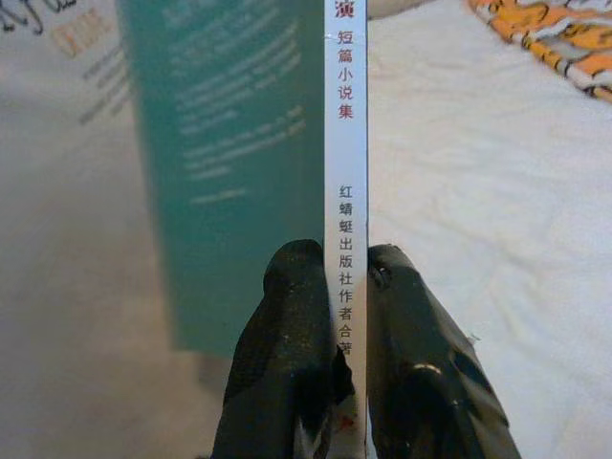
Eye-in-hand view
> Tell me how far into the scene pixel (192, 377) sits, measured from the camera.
0.223 meters.
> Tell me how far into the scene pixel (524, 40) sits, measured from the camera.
0.712 meters.
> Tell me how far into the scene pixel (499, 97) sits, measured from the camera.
0.601 meters.
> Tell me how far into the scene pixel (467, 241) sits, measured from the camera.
0.393 meters.
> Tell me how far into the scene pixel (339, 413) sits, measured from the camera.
0.078 meters.
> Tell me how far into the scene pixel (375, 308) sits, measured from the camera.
0.073 meters.
